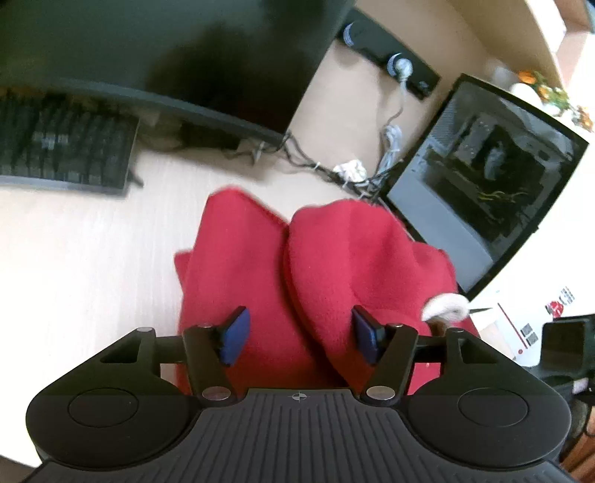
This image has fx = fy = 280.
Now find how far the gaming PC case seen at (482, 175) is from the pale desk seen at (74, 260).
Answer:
0.659 m
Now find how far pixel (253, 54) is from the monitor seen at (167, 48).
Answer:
0.102 m
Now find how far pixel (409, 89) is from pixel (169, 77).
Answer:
0.550 m
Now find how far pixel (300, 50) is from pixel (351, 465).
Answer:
0.374 m
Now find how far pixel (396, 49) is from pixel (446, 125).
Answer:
0.209 m
